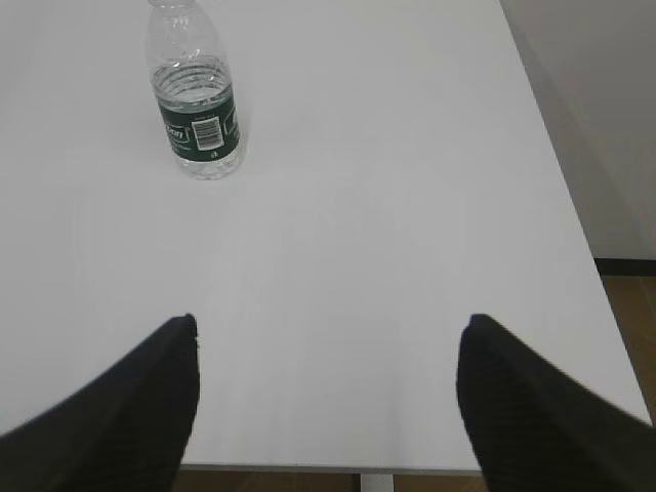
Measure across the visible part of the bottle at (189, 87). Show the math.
True span ≈ 5.9 cm
Opposite edges: (155, 95), (232, 79)
Apparent span = √((232 - 155)² + (95 - 79)²) = 79 px
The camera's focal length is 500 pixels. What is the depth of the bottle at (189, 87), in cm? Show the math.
Distance from the camera = focal length · true span / apparent span = 500 · 5.9 / 79 = 37.3 cm
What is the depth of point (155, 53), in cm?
36.5
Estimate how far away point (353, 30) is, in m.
0.597
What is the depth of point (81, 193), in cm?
43.9
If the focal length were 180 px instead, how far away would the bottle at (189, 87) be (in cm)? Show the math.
Distance from the camera = focal length · true span / apparent span = 180 · 5.9 / 79 = 13.4 cm
